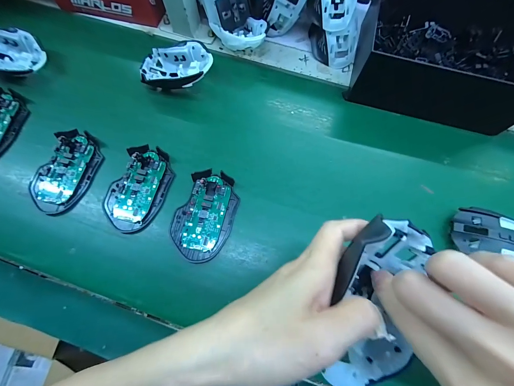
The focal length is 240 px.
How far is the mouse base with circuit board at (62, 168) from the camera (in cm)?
32.9
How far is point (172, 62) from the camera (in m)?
0.352
